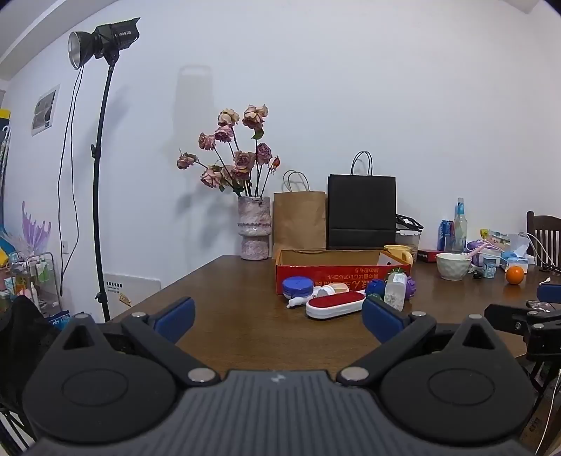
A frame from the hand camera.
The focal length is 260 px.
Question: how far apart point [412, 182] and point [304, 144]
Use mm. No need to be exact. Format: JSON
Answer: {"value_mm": 475}

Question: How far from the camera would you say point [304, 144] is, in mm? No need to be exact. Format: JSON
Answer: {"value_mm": 1018}

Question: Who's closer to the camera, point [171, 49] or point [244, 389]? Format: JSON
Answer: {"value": "point [244, 389]"}

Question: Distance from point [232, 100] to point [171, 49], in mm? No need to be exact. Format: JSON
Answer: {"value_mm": 533}

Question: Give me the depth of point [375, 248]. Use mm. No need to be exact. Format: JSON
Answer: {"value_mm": 909}

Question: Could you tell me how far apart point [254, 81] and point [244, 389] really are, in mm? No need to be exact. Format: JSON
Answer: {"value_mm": 1200}

